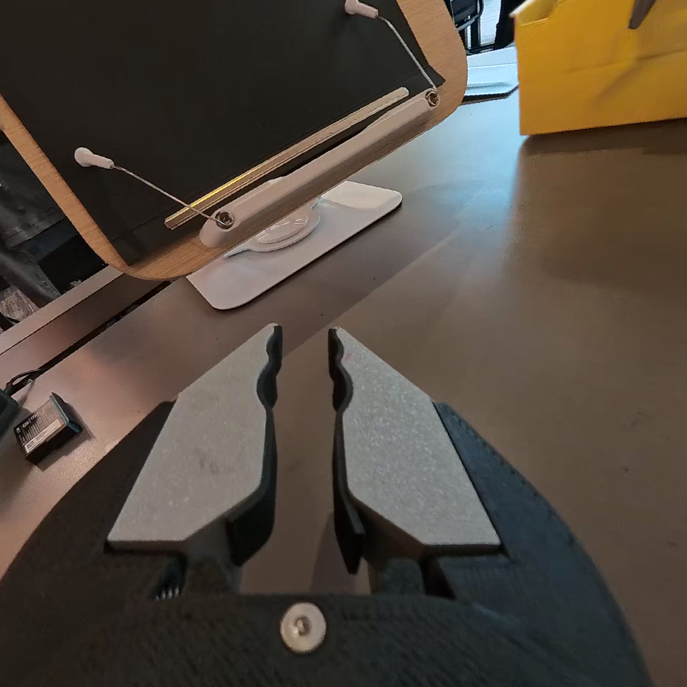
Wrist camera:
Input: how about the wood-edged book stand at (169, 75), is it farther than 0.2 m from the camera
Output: Yes
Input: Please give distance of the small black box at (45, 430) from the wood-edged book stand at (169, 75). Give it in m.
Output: 0.265 m
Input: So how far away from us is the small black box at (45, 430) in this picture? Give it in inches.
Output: 10.3 in
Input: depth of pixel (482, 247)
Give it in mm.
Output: 306 mm
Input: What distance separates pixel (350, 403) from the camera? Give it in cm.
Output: 9.6 cm
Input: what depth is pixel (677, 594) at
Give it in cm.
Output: 13.2 cm
